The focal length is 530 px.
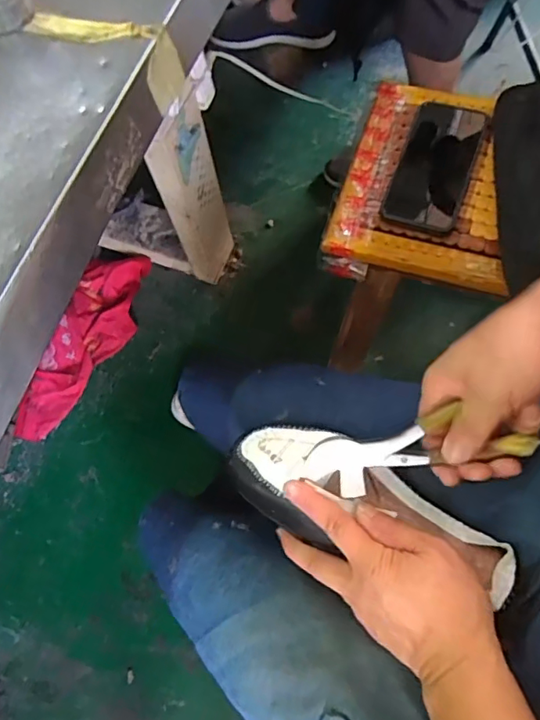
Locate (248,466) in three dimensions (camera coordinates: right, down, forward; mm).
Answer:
(-18, 85, 431)

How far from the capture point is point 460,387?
1.261 feet

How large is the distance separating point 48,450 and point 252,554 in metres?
0.708

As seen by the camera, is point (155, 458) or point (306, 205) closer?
point (155, 458)

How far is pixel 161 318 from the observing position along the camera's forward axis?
109.8cm

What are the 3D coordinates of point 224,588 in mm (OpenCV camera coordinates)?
(-39, 192, 449)

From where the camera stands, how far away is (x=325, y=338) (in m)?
1.090

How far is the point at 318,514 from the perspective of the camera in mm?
387

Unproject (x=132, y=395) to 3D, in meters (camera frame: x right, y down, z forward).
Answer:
(-0.274, 0.070, 1.045)

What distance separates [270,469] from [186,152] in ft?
1.691

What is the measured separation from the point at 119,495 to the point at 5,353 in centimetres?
71.6

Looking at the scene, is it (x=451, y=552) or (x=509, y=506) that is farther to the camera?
(x=509, y=506)

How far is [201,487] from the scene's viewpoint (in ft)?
3.345

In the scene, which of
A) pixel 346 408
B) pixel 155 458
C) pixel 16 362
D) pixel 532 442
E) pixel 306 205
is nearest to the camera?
pixel 16 362

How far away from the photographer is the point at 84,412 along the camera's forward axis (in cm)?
103.6

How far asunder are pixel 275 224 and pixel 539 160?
688mm

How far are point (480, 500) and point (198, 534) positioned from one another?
240 millimetres

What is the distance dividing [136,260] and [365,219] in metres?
0.610

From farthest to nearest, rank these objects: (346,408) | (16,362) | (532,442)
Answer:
(346,408) > (532,442) > (16,362)

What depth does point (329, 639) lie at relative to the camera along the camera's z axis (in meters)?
0.401

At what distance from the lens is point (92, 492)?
99.5 centimetres

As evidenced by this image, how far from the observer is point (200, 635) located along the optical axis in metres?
0.454
